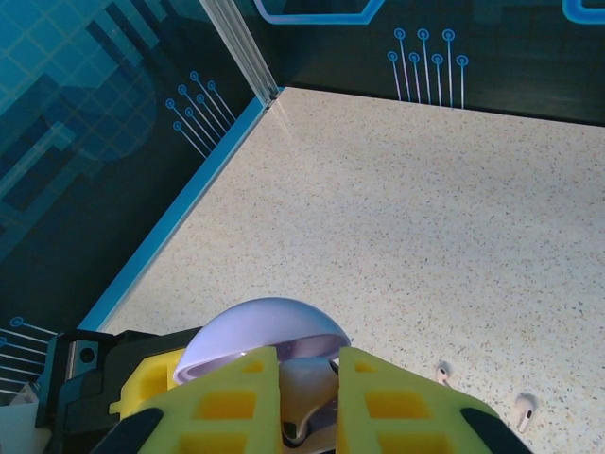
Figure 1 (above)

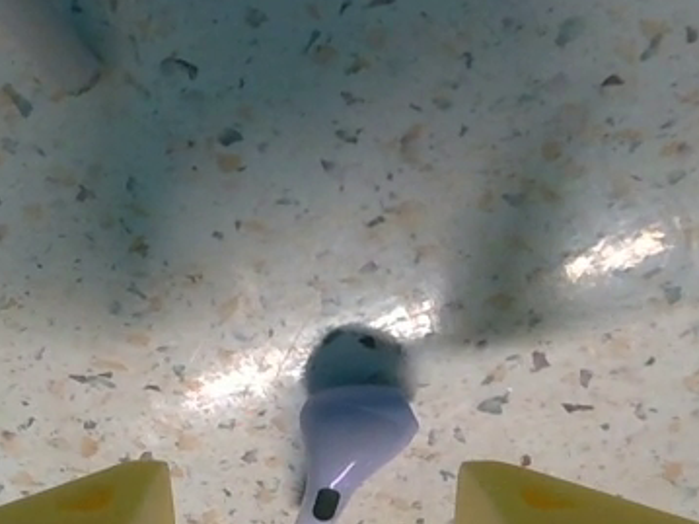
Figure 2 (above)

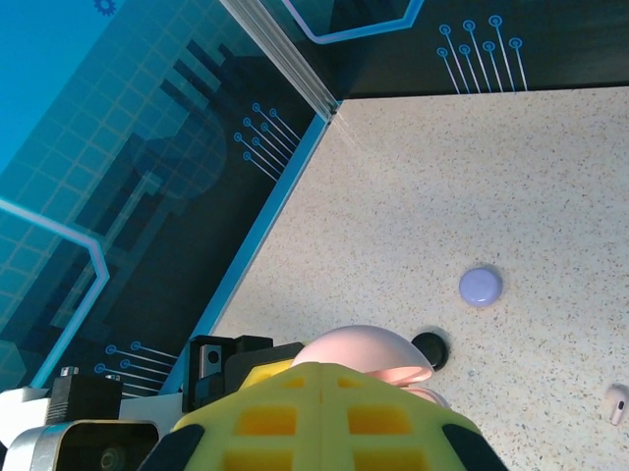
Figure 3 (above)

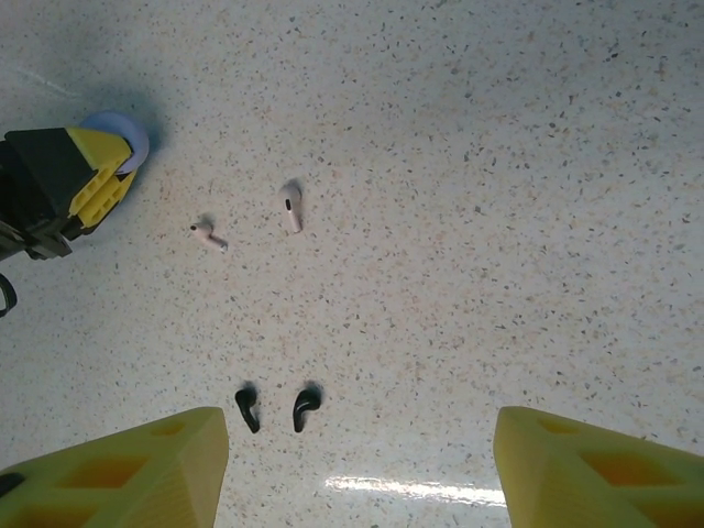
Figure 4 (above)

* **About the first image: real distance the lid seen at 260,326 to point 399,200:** 0.485 m
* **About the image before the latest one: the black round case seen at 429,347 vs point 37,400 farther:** the black round case seen at 429,347
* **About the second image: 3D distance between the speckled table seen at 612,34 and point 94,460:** 0.098 m
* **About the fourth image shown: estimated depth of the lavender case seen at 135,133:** 0.333 m
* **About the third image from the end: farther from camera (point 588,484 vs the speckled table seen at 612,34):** point 588,484
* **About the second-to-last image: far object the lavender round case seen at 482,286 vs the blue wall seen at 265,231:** the blue wall
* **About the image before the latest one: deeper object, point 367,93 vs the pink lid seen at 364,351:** point 367,93
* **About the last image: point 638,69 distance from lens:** 0.215 m
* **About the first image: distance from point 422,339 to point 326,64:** 0.511 m
